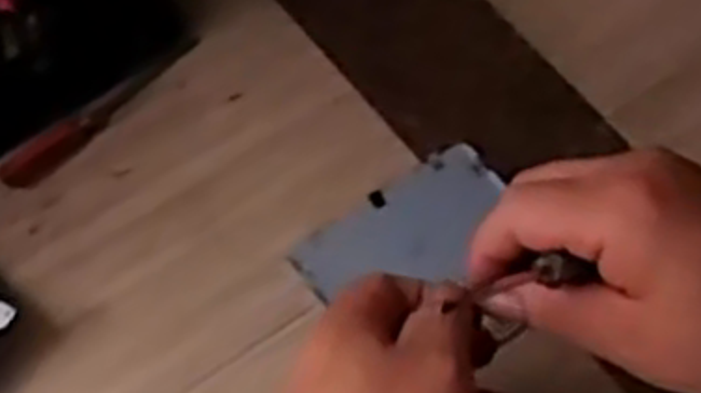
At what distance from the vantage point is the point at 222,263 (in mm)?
1026

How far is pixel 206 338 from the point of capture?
0.981 meters

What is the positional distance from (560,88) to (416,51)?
12.5 cm

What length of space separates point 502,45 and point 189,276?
1.103 feet

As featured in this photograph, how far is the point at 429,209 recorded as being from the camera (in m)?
1.059

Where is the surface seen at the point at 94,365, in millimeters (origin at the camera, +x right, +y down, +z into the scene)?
(-184, 122, 967)

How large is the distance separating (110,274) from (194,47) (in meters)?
0.220

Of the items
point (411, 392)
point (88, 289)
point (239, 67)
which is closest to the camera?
point (411, 392)

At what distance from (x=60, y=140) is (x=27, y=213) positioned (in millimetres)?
64

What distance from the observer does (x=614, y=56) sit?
117.0 centimetres

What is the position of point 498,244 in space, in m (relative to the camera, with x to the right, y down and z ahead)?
(0.051, 0.016, 0.452)

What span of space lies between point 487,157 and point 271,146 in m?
0.177

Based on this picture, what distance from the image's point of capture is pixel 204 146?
1.080 meters

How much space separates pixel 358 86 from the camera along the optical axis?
3.651 ft

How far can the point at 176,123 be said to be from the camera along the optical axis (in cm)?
109.0

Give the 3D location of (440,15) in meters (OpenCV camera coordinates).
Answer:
(0.079, -0.157, 1.149)

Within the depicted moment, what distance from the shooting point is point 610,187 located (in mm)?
428

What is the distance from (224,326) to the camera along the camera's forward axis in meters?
0.987

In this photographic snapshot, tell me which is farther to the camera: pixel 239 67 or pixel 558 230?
pixel 239 67

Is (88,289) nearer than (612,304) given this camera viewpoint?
No

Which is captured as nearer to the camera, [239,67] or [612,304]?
[612,304]

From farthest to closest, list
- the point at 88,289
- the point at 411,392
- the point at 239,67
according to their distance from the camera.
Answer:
the point at 239,67, the point at 88,289, the point at 411,392

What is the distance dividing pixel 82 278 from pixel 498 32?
1.346ft
